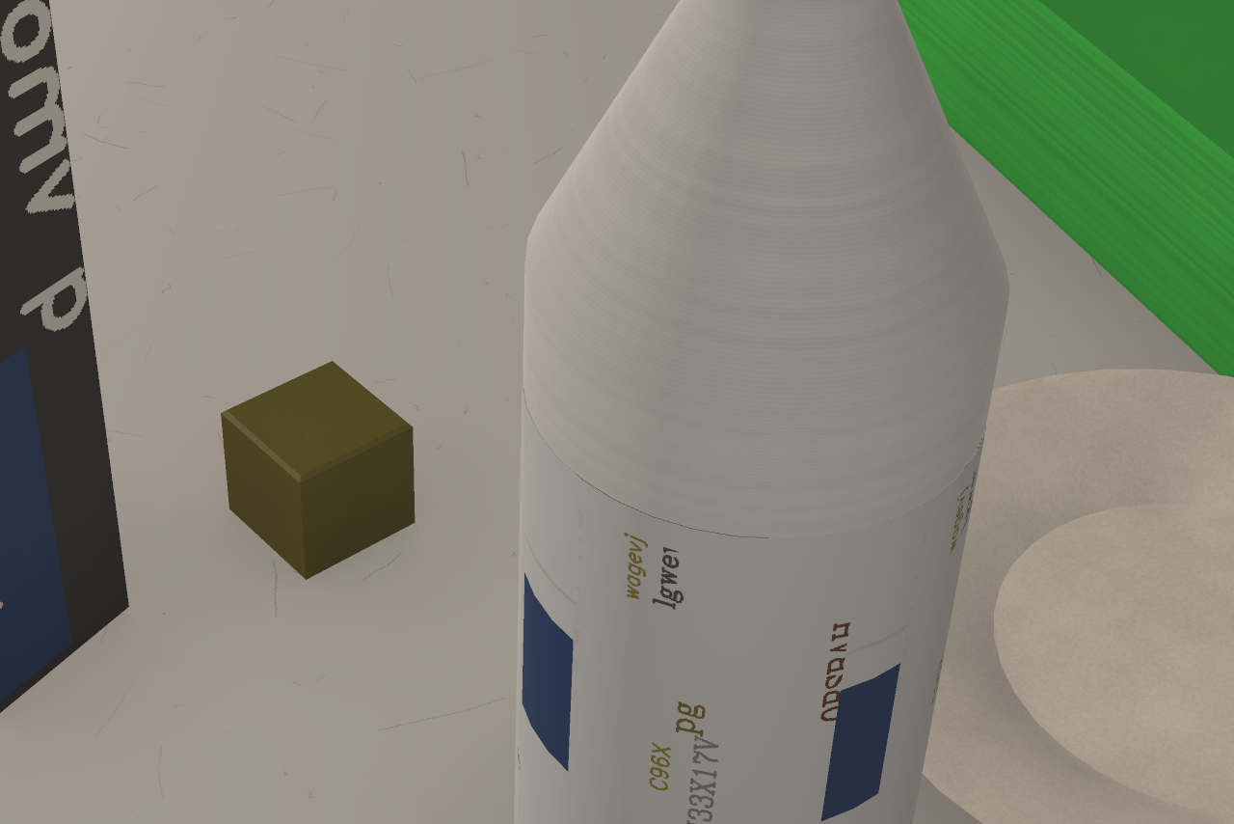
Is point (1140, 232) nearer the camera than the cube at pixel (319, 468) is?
no
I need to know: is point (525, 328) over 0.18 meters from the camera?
yes
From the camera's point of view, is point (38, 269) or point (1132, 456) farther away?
point (1132, 456)
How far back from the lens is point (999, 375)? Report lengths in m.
0.534 meters
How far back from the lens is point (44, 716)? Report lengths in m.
0.438 meters
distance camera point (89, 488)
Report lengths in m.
0.435 meters
